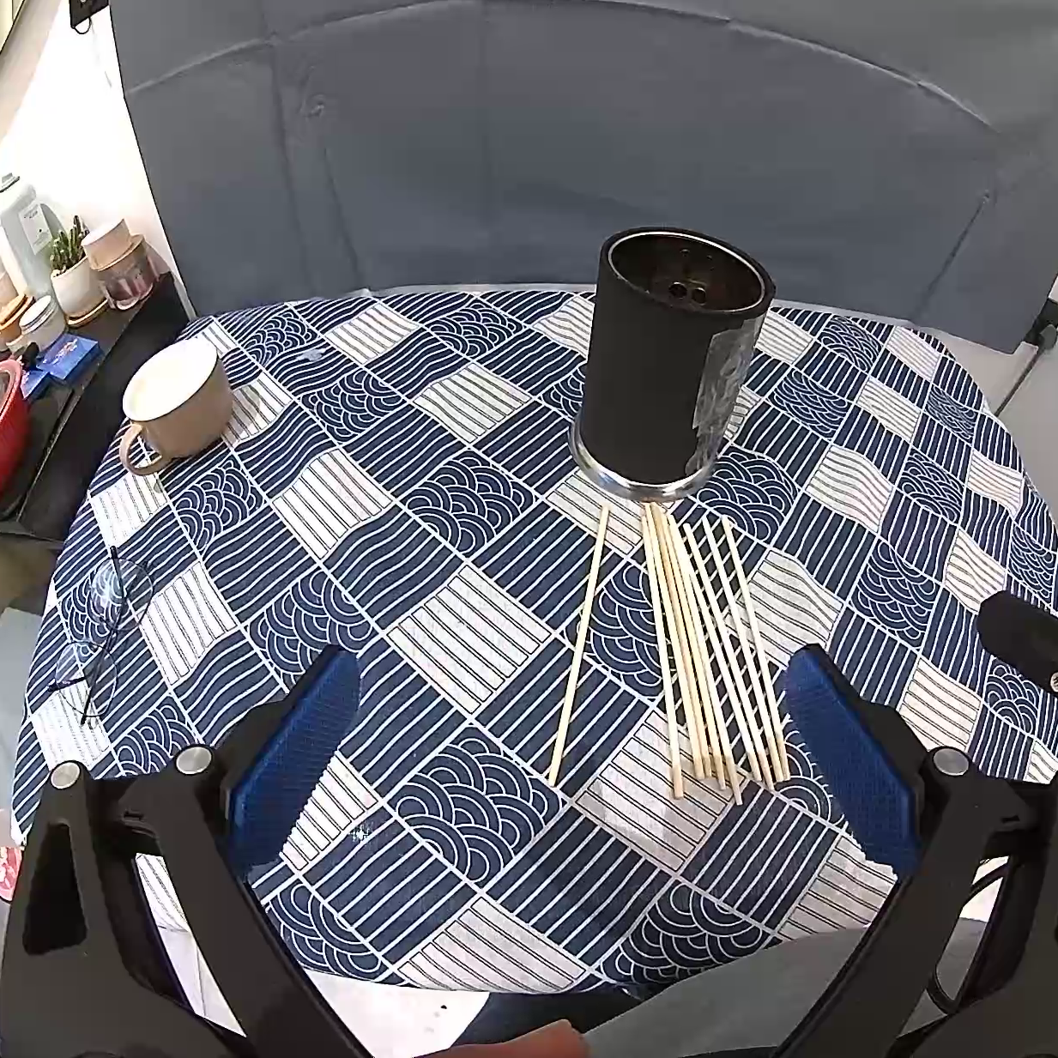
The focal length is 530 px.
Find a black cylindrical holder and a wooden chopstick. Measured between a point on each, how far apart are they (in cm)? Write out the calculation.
Black cylindrical holder: at (698, 347), depth ~ 27.6 cm
Wooden chopstick: at (569, 699), depth ~ 29.1 cm
Gap across the image ~ 21.2 cm
Depth gap = 29.1 - 27.6 = 1.5 cm
Distance = sqrt(gap across the image**2 + depth gap**2) = sqrt(21.2**2 + 1.5**2) = 21.3 cm
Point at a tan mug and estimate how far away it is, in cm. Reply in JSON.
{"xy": [178, 401], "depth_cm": 32.5}
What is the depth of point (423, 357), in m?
0.458
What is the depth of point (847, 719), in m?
0.082
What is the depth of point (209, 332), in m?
0.480
